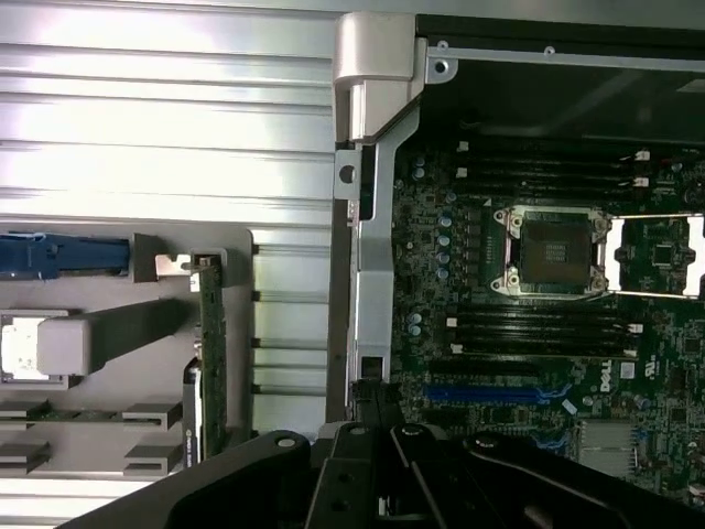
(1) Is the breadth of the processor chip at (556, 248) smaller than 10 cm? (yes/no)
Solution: Yes
